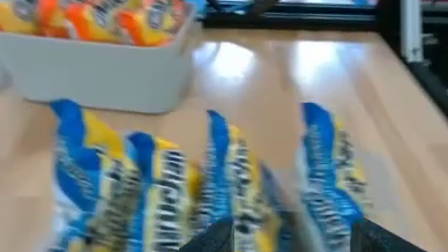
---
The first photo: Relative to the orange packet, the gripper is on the right.
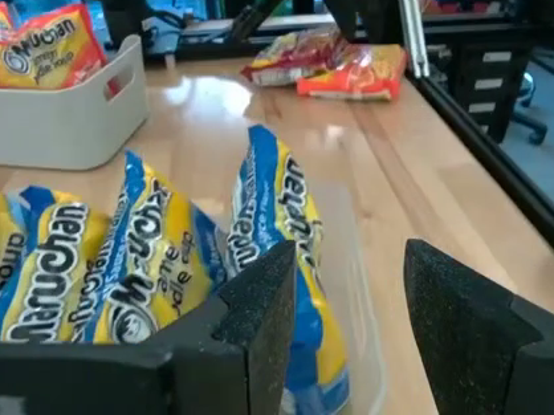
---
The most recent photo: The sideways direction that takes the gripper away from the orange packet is left.
